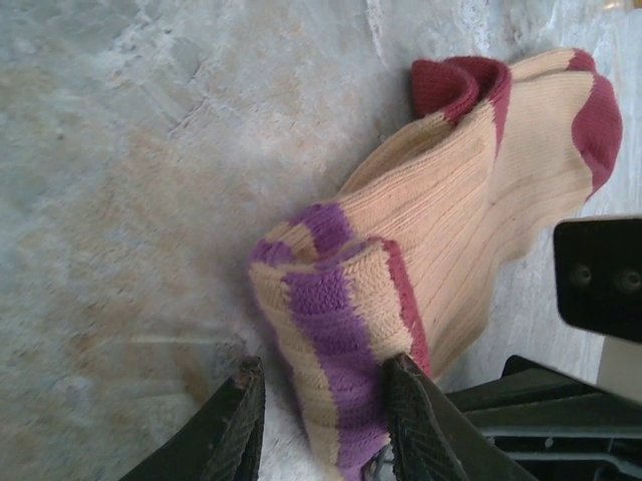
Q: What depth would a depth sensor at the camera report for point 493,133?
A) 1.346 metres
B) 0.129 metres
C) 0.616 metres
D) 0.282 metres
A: B)
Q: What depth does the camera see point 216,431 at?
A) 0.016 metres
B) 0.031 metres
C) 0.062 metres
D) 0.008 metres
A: C)
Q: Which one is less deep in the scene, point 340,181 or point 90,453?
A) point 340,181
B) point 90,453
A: B)
